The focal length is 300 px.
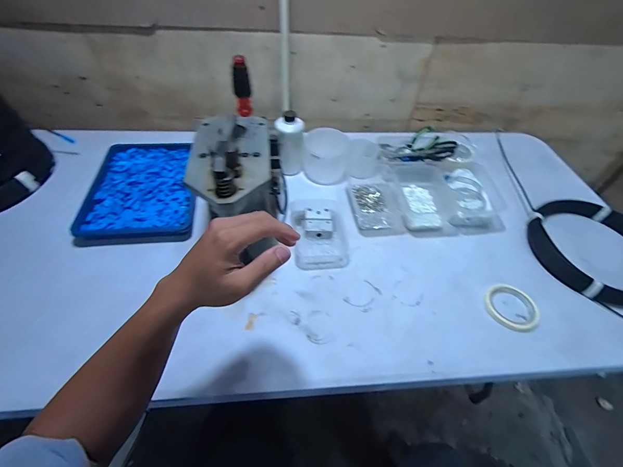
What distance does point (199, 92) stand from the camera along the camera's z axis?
3.157ft

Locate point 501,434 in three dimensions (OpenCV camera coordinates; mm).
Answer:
(689, 727, 1095)

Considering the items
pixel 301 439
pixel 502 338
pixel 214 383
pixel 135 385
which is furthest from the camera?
pixel 301 439

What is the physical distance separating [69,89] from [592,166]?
6.597 ft

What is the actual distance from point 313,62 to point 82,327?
2.749 ft

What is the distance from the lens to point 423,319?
1.879ft

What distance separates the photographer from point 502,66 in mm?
987

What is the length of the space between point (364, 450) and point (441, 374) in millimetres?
671

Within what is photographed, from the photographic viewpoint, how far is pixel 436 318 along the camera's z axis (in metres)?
0.57

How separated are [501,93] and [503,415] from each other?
118.9 centimetres

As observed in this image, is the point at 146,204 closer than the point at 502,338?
No

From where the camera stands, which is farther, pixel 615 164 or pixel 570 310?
pixel 615 164

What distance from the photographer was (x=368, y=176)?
83.2cm

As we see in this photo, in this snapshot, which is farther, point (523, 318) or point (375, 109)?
point (375, 109)

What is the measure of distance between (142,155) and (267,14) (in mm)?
779

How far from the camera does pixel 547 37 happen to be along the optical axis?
92.7cm

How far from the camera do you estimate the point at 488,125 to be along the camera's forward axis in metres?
1.14

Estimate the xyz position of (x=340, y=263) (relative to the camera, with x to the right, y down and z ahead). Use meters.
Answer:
(0.062, 0.065, 0.648)

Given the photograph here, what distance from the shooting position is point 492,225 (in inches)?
29.03

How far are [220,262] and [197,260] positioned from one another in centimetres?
2.7

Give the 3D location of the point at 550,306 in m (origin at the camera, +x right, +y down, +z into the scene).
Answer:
(0.463, 0.142, 0.587)

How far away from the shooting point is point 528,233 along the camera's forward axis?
71.3 centimetres

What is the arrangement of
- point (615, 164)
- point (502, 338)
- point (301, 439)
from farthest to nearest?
1. point (615, 164)
2. point (301, 439)
3. point (502, 338)
